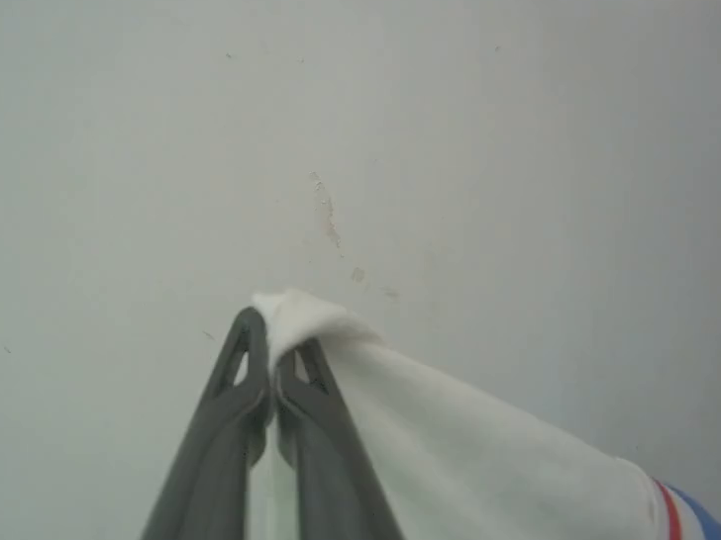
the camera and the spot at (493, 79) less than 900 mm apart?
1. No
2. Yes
2
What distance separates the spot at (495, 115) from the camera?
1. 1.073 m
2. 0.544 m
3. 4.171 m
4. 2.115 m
2
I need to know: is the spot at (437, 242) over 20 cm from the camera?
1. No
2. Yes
2
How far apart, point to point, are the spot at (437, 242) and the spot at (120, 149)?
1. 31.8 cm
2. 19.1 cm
1
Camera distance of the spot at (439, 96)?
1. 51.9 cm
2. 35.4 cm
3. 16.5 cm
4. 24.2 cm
1
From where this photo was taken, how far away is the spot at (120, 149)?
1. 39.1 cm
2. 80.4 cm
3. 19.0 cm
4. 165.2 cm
1
